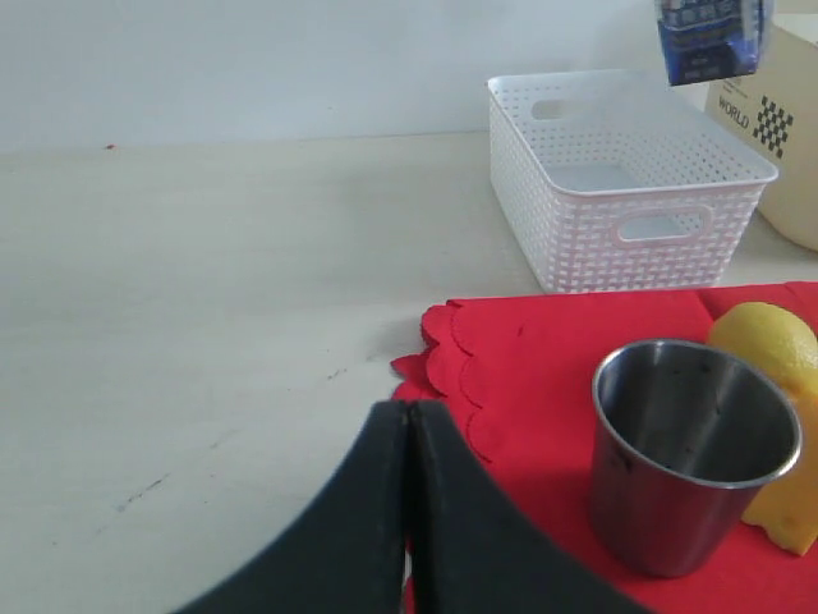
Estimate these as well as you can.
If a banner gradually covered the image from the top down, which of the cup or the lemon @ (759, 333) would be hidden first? The lemon
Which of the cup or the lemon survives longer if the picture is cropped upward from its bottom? The lemon
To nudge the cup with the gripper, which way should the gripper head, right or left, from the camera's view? Right
